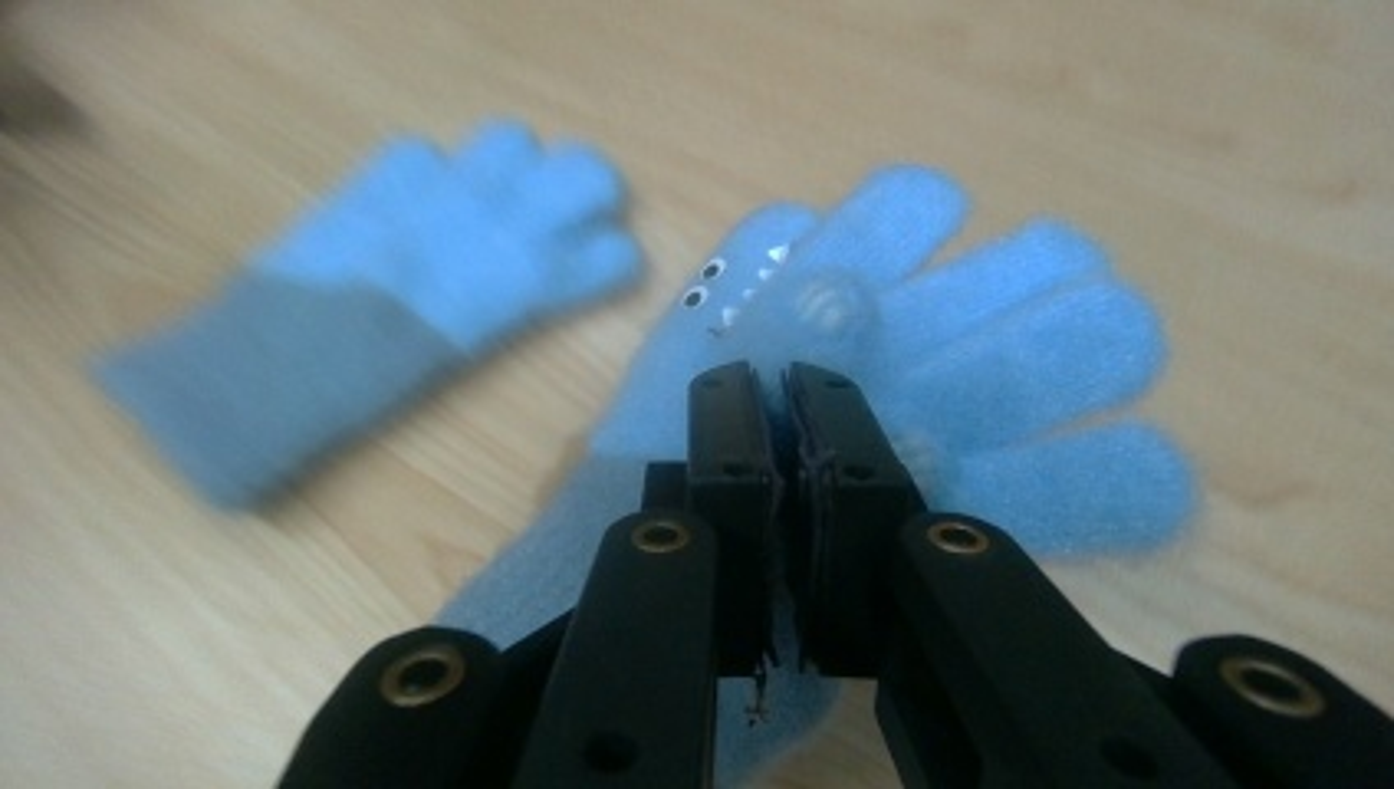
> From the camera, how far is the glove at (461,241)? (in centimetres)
Relative to the camera, the glove at (461,241) sits at a depth of 18.7 centimetres.
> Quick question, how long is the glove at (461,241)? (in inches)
The estimated length of the glove at (461,241) is 5.1 inches.
